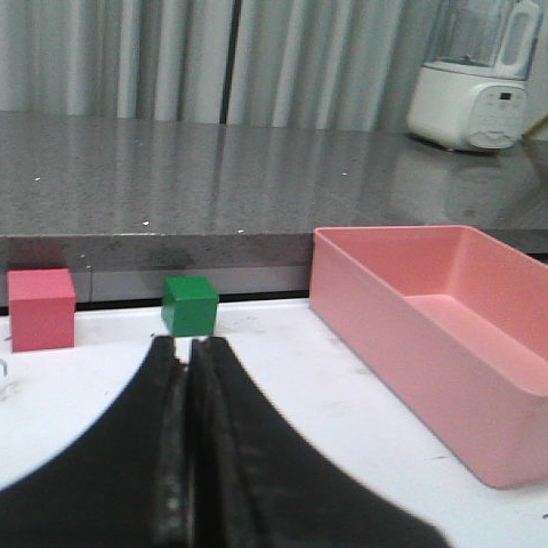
Input: Estimate depth: the pink cube at column 41, row 296. Give it in cm.
Output: approx. 52.6 cm
Input: Can the hand, opened 10 cm, get around the pink cube at column 41, row 296? (yes/no)
Output: yes
